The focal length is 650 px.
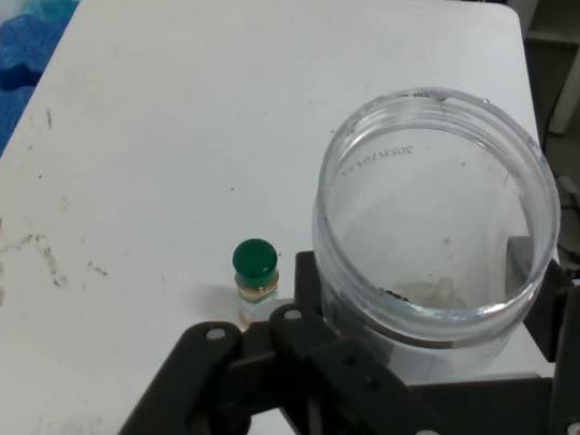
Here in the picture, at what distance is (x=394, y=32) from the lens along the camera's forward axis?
85.3cm

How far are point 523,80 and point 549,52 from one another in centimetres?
94.2

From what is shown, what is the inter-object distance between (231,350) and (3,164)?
0.661 m

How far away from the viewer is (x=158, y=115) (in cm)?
76.3

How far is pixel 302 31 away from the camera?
33.58 inches

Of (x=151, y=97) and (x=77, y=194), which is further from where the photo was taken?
(x=151, y=97)

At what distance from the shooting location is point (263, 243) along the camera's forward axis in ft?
1.755

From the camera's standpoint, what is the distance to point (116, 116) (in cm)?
76.2

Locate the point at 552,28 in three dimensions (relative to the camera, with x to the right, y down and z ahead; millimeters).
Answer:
(567, -409, 1387)

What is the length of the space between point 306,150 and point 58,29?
457mm

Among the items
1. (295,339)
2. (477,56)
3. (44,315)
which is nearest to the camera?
(295,339)

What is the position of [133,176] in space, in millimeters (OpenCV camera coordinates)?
(-169, -44, 709)

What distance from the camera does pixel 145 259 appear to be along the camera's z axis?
0.647 metres

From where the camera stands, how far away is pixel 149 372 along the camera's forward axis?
57.9cm

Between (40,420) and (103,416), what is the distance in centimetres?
5.1

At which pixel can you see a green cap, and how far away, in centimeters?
(255, 281), 52.5 centimeters

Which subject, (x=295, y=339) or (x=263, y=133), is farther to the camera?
(x=263, y=133)

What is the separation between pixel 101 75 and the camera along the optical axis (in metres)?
0.802
